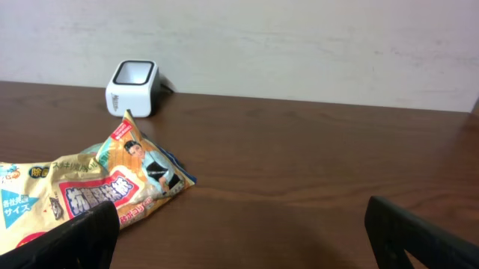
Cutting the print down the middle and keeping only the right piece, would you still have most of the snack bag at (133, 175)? no
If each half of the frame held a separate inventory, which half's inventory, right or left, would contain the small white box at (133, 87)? left
